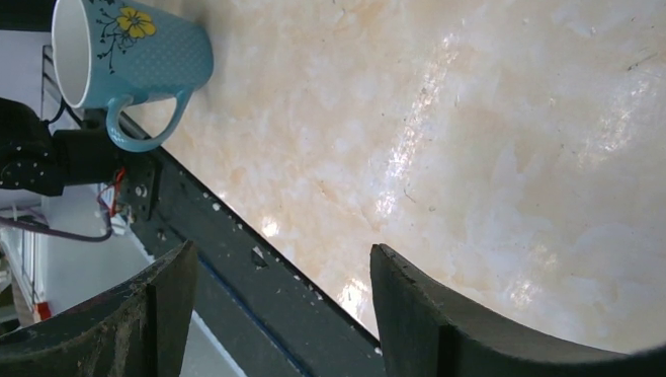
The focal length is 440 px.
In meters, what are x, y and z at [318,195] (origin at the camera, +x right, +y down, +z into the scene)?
(-0.011, 0.004, 0.294)

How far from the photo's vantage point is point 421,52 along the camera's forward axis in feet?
0.767

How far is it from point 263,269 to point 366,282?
3.96 inches

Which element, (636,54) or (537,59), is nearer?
(636,54)

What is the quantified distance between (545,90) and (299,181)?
16.3 centimetres

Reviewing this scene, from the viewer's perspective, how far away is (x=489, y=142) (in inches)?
8.50

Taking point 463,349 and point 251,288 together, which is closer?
point 463,349

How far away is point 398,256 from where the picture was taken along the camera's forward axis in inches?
5.12

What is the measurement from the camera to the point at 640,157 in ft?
0.585

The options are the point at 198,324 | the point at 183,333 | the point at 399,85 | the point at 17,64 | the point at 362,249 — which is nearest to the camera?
the point at 183,333

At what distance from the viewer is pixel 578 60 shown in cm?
18.8

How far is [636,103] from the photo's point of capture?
177 mm

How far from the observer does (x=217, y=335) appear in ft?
1.280

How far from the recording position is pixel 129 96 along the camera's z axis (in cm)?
30.8

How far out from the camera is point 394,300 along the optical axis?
0.116 m

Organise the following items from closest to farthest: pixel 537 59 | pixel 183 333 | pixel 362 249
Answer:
pixel 183 333 < pixel 537 59 < pixel 362 249

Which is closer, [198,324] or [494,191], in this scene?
[494,191]

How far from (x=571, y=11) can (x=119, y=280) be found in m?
0.539

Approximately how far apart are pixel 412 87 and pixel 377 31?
0.130 feet

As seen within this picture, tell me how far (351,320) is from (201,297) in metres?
0.176

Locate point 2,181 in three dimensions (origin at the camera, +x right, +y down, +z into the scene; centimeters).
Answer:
(-30.7, -0.6, 37.8)

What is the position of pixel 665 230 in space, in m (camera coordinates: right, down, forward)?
(0.125, 0.016, 0.176)

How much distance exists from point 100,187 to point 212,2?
31.8 centimetres
